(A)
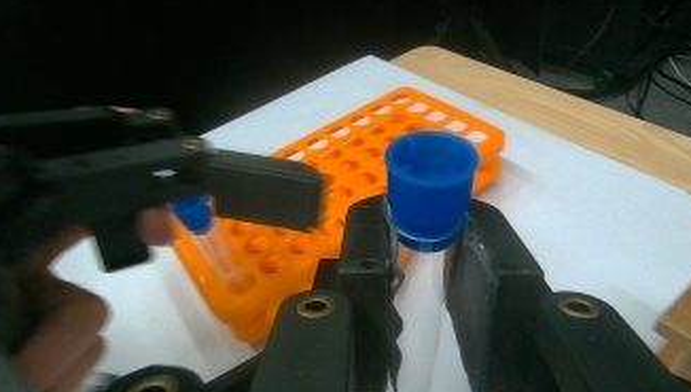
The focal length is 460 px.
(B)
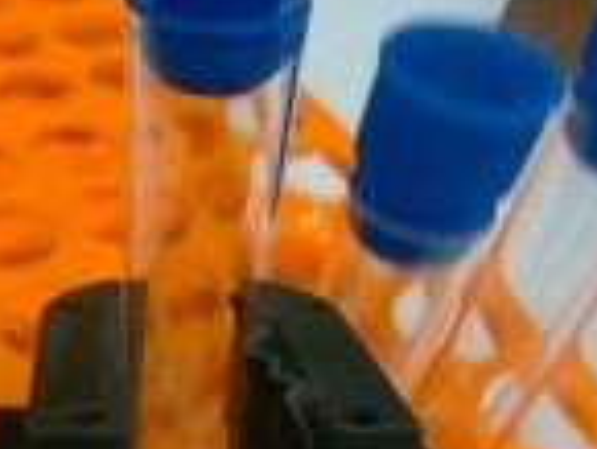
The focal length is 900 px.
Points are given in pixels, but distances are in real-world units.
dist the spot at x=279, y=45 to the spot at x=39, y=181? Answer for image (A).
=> Looks like 113.8 cm.
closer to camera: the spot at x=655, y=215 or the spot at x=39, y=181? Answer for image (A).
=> The spot at x=39, y=181.
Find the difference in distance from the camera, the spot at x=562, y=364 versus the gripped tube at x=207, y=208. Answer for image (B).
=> The spot at x=562, y=364 is farther by 7.4 cm.
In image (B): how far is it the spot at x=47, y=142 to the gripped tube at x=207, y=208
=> Roughly 12.3 cm.
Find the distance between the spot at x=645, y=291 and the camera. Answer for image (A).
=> Around 27.3 cm.
